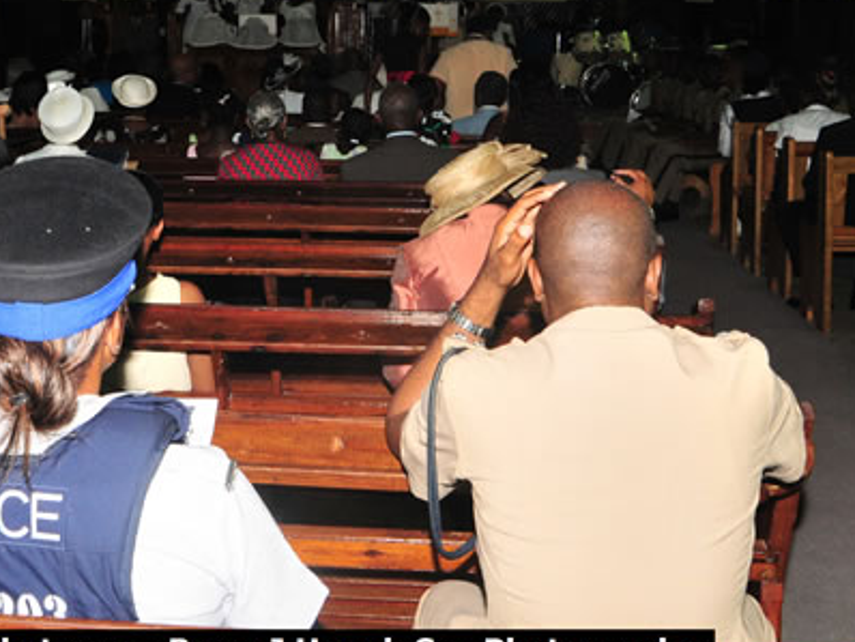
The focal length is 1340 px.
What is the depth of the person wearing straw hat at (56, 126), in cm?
439.1
